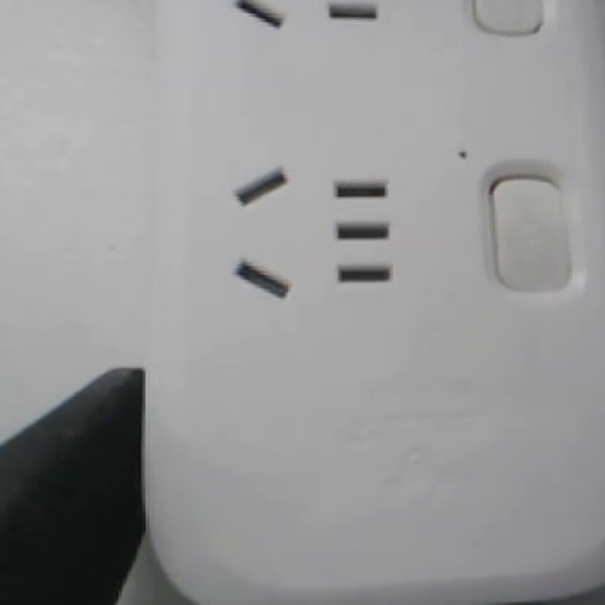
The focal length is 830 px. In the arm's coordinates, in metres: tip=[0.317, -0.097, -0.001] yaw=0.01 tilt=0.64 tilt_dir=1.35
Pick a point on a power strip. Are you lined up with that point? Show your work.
Power strip: pixel (400, 405)
Spot straight below the gripper: (411, 462)
Error right in the picture ≈ -0.003 m
Error up in the picture ≈ 0.007 m
Picture right, in the arm's axes = (cos(yaw), sin(yaw)) = (cos(0.01), sin(0.01)) = (1.000, 0.010)
Picture up, in the arm's axes = (-sin(yaw), cos(yaw)) = (-0.010, 1.000)
Move = error right * picture right + error up * picture up = -0.003 * (1.000, 0.010) + 0.007 * (-0.010, 1.000) = (-0.003, 0.007) m
Target = tip + move = (0.317, -0.097) + (-0.003, 0.007) = (0.314, -0.090) m
Length of the move = sqrt((-0.003)^2 + 0.007^2) = 0.008 m
Lined up (within 0.02 m)? 0.008 < 0.02, so yes
